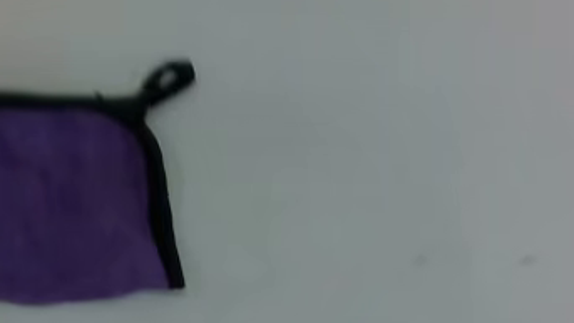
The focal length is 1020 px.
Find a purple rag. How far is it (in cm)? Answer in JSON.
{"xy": [61, 199], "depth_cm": 53.2}
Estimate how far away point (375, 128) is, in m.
0.567
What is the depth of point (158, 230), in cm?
53.0
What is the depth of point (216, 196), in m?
0.548
